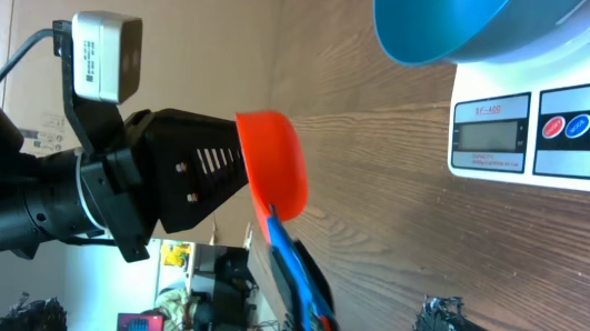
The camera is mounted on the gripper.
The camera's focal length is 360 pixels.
<question>Using clock directions with 12 straight ahead, is the white scale at pixel (526,103) nearer 3 o'clock or 9 o'clock for someone in front of the camera facing it?</question>
<answer>9 o'clock</answer>
<question>Starting at the middle of the photo, does the path to the blue bowl at pixel (439,26) head towards or away from the left border?</question>
<answer>away from</answer>
